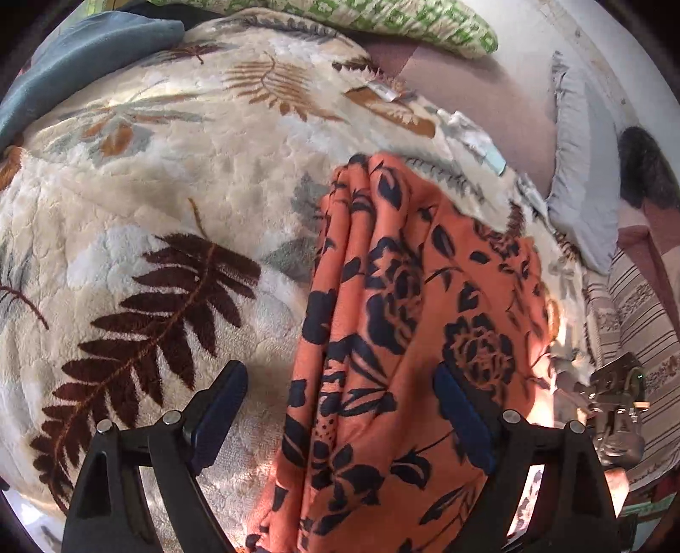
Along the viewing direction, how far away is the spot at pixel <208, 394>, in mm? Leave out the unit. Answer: 82
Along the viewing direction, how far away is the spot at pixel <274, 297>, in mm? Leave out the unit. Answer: 137
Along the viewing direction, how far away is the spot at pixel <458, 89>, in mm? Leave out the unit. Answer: 362
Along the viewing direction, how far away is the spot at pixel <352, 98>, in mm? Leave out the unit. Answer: 272
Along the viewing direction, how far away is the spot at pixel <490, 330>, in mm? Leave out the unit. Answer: 143
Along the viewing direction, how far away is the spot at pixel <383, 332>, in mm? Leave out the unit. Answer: 108
